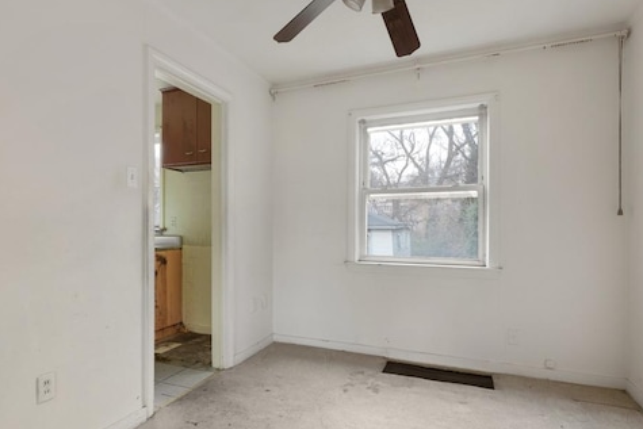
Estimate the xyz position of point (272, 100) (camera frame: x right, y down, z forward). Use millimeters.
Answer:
(-475, -1057, 3583)

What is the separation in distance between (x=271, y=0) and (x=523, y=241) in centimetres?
235

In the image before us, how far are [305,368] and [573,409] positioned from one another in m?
1.68

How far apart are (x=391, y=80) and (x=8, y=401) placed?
3212 mm

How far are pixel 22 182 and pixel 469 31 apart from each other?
2.77m

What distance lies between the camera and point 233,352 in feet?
9.36

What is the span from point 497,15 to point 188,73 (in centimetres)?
196

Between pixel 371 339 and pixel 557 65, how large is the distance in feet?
7.95

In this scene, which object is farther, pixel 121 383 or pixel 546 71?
pixel 546 71

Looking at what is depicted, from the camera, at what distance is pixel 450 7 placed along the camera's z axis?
244 cm

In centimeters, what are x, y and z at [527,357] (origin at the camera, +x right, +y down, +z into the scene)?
(146, 104, 288)

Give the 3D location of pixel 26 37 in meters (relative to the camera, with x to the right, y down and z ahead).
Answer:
(-1.22, -0.73, 1.47)

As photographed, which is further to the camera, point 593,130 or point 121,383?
point 593,130

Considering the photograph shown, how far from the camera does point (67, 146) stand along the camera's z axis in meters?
1.61

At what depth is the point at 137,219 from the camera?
6.52 feet

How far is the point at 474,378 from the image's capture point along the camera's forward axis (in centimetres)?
281

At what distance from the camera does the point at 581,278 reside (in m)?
2.80

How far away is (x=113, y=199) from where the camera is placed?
1.84m

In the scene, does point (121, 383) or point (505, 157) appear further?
point (505, 157)

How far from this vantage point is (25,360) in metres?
1.40

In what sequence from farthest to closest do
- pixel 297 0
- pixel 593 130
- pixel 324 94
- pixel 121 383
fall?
pixel 324 94
pixel 593 130
pixel 297 0
pixel 121 383

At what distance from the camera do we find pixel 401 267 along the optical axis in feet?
10.4

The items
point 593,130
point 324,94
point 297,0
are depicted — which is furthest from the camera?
point 324,94
